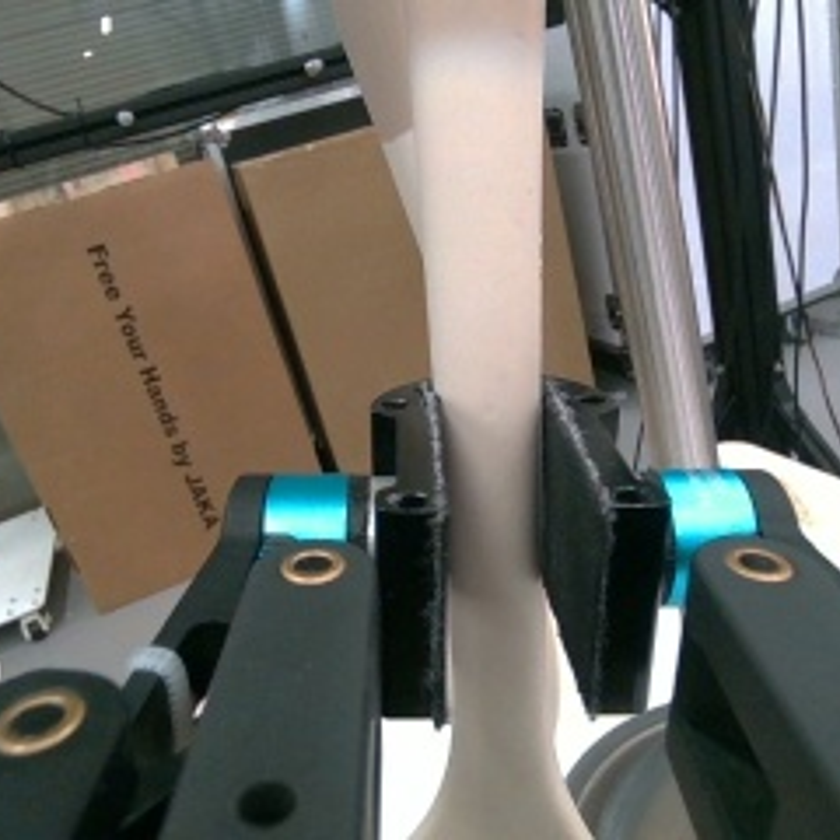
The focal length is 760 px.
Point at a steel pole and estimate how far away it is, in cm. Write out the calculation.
Position in the image: (628, 229)
Edge pixels: (607, 238), (683, 226)
Size in pixels = √((683 - 607)² + (238 - 226)²) = 77 px
True size ≈ 1.9 cm
Depth = focal length · true size / size in pixels = 760 · 1.9 / 77 = 18.8 cm
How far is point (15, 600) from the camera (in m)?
1.833
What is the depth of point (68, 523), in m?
1.711
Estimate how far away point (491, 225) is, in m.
0.095
